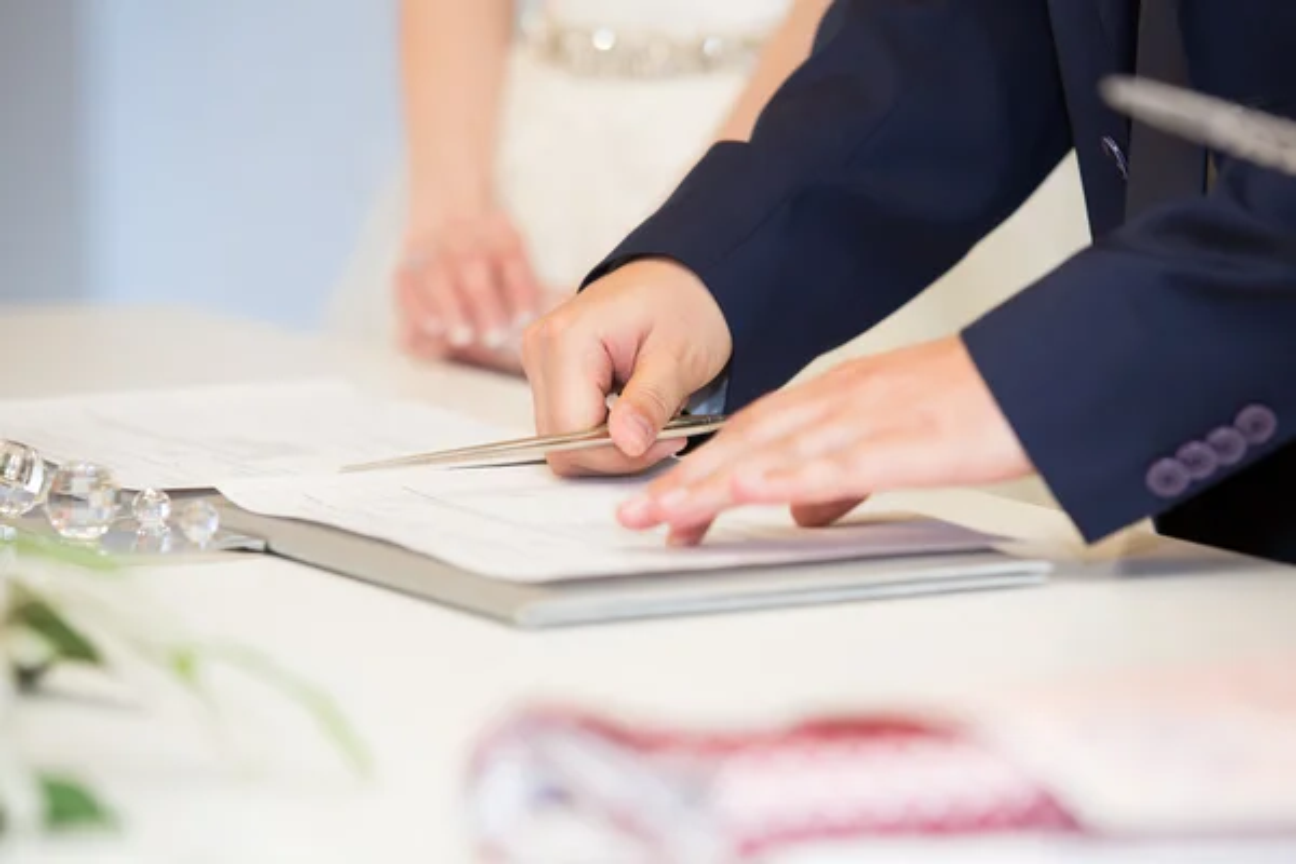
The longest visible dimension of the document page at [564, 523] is 0.3 m.
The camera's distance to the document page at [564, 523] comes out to 1.4 m.
